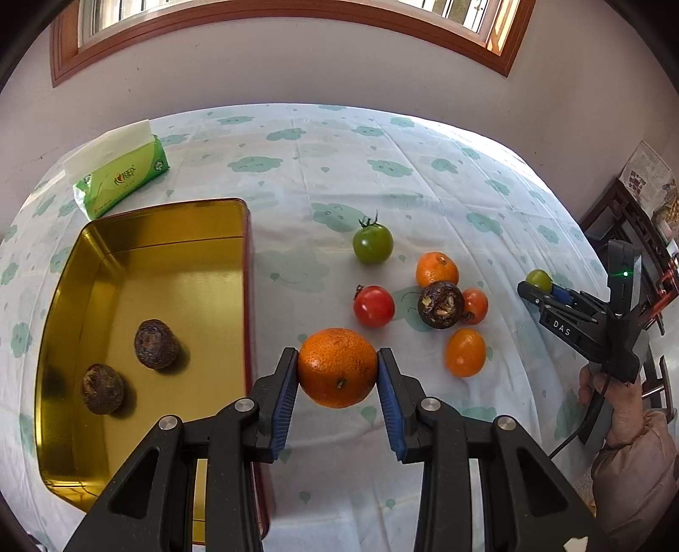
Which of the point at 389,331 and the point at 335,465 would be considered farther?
the point at 389,331

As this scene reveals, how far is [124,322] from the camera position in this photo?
0.546 ft

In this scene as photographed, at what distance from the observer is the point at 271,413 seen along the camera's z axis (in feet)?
0.235

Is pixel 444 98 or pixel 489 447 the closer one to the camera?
pixel 489 447

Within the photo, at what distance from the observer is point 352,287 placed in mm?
223

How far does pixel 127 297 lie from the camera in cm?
17.8

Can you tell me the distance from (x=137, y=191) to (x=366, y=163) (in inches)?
12.64

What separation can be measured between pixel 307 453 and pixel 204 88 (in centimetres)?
83.9

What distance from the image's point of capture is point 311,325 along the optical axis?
0.198m

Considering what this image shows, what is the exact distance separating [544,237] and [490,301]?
0.249m

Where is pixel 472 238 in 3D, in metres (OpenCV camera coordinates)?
(0.166, -0.061, 0.289)

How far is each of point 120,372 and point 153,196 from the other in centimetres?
21.5

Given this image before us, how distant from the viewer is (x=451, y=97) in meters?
0.644

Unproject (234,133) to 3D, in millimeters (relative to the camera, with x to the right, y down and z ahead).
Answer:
(-169, -251, 348)

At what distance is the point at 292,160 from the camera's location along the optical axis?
31.8 cm

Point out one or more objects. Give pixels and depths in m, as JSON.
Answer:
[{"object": "tin", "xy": [140, 237], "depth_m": 0.194}, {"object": "orange", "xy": [337, 367], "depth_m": 0.101}]

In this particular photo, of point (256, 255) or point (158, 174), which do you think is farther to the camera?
point (158, 174)

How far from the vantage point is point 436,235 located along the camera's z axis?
0.917 ft
